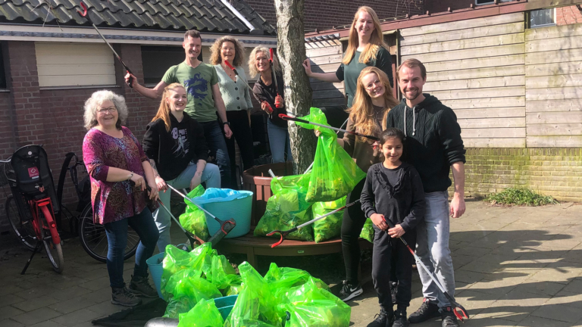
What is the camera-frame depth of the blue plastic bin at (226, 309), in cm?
364.5
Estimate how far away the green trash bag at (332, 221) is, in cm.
442.2
